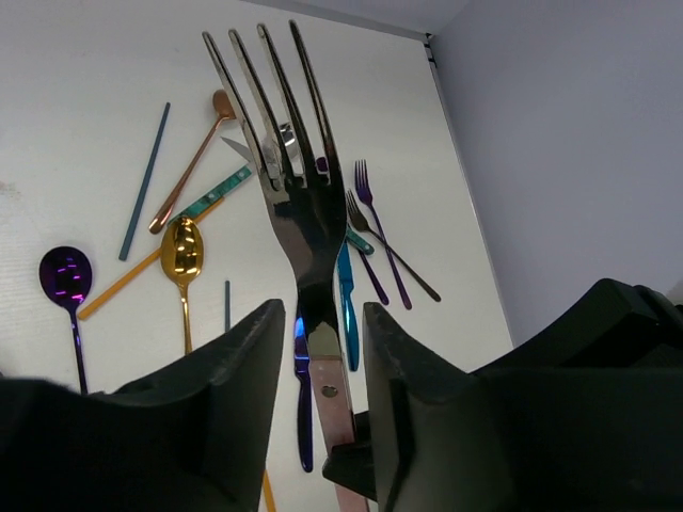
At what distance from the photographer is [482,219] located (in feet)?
2.417

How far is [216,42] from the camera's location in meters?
0.514

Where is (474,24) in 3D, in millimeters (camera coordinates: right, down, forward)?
(233, -405, 701)

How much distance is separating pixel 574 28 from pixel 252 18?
0.443 meters

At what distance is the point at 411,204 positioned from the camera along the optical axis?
0.619 meters

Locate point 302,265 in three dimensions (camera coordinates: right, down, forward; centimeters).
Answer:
(-1.1, 0.1, 13.1)

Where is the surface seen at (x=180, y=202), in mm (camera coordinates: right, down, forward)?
(-166, -64, 441)

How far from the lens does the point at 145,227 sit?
416mm

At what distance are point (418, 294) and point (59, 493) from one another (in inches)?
22.17

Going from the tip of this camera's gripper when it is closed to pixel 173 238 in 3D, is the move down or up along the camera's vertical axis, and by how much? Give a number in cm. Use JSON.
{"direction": "up", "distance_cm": 4.0}

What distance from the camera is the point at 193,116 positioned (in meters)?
0.473

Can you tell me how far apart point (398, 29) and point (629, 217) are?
1.550 feet

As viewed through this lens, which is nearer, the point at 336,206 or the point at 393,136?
the point at 336,206

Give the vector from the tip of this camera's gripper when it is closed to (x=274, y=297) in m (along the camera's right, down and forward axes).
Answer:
(-0.065, 0.022, 0.321)

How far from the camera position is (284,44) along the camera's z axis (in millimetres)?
568

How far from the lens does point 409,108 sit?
2.196 ft

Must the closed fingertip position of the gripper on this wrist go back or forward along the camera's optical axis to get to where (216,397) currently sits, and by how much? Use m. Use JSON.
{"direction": "back", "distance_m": 0.077}

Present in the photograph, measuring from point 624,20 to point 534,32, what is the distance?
124 mm

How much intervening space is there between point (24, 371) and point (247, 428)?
343 millimetres

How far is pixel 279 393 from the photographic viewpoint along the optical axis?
0.446 meters

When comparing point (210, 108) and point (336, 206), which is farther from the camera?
point (210, 108)

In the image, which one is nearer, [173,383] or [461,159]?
[173,383]

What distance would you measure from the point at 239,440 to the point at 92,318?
348mm

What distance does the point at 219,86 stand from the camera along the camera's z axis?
0.500 metres

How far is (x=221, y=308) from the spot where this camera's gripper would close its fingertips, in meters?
0.311

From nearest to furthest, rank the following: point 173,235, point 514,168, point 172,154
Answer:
point 173,235
point 172,154
point 514,168

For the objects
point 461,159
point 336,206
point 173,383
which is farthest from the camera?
point 461,159
